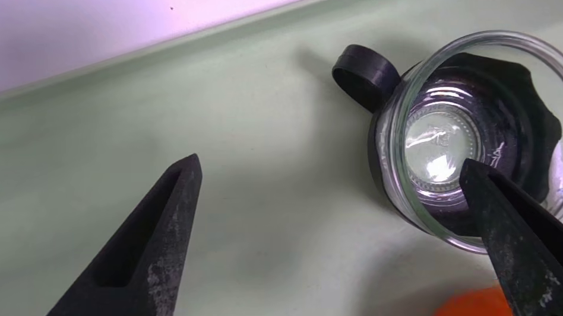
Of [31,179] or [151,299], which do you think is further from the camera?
[31,179]

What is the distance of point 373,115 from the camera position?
0.173m

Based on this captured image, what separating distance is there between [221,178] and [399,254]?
3.55 inches

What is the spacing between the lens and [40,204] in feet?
0.568

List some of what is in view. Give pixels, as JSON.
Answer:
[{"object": "glass cup", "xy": [438, 145]}]

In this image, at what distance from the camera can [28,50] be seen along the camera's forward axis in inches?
6.97

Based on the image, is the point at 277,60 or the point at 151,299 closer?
the point at 151,299

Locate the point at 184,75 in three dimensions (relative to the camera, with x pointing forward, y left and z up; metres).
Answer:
(0.177, 0.043, 0.037)

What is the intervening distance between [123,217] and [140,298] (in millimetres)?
110

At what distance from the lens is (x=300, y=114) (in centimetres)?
17.8

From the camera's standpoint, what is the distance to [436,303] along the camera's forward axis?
17.6 cm

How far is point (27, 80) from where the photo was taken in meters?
0.176

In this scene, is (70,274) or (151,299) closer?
(151,299)

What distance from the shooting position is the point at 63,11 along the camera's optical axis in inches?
7.03

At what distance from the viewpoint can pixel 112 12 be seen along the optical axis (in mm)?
179

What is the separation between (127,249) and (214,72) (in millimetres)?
110

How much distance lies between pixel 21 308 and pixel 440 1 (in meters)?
0.239

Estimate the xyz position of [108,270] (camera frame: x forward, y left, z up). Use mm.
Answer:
(80, 36, -23)
